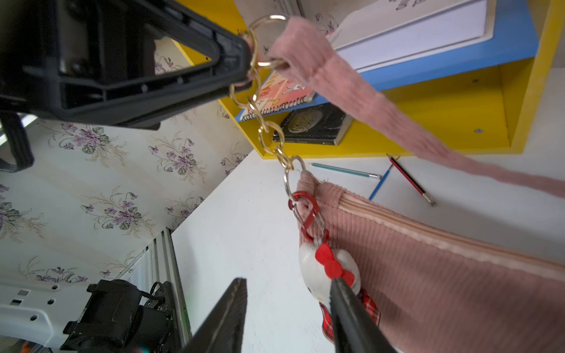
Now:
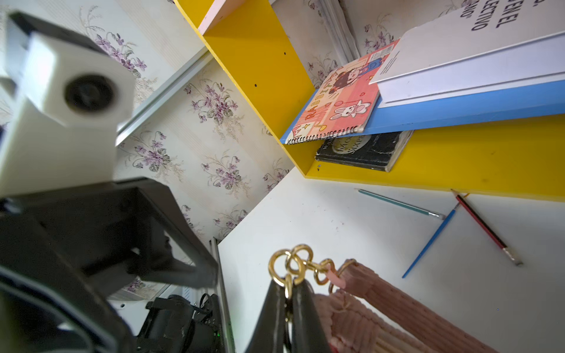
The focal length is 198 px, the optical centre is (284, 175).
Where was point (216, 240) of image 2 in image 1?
[169, 230]
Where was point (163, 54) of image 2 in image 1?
hidden
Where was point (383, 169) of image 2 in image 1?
[332, 143]
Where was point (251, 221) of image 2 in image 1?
[207, 203]
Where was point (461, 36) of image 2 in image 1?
[388, 14]
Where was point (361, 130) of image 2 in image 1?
[310, 99]
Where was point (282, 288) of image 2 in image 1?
moved
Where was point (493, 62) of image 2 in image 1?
[411, 33]
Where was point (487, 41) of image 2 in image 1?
[406, 16]
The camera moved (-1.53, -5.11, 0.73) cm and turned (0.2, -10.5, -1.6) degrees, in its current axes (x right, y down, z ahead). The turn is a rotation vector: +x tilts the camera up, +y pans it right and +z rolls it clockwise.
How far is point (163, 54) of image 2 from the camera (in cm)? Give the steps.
Match in image 1: hidden, so can't triangulate
Depth ≈ 49.0 cm
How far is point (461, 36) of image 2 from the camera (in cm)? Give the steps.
Match in image 1: (388, 14)
Lens distortion: small, but non-square pixels can throw off triangulation
Depth ≈ 25.7 cm
